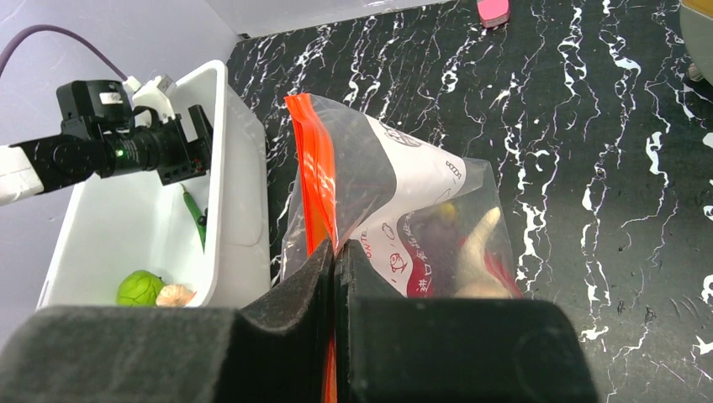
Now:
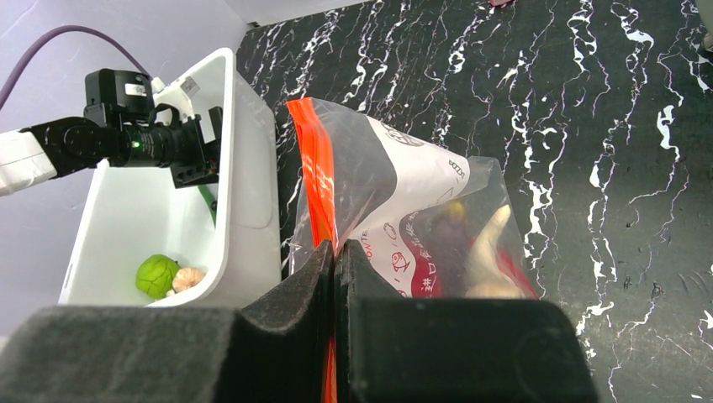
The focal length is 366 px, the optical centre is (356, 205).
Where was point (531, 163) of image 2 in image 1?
[525, 184]
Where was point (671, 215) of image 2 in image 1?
[662, 240]
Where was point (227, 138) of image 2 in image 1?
[218, 149]
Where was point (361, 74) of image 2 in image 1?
[353, 90]
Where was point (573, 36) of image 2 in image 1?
[564, 61]
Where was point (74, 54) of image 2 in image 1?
[57, 62]
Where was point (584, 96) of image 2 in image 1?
[575, 120]
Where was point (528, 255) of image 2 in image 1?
[522, 277]
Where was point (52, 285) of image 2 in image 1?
[26, 303]
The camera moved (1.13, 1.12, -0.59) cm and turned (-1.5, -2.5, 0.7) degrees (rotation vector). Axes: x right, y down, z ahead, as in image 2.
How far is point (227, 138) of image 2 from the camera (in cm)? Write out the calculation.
Same point in image 1: (218, 149)
Lens distortion: small
With the camera's turn undone = (218, 149) rotated by (1.5, 2.5, -0.7) degrees = (235, 142)
Disparity in x = 235 − 227 = 8 px, too small to triangulate
Estimated depth ≈ 47.6 cm
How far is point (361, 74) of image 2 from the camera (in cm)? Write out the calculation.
Same point in image 1: (353, 90)
Lens distortion: small
With the camera's turn undone = (353, 90) rotated by (1.5, 2.5, -0.7) degrees = (368, 79)
Disparity in x = 368 − 361 = 7 px, too small to triangulate
Estimated depth ≈ 62.4 cm
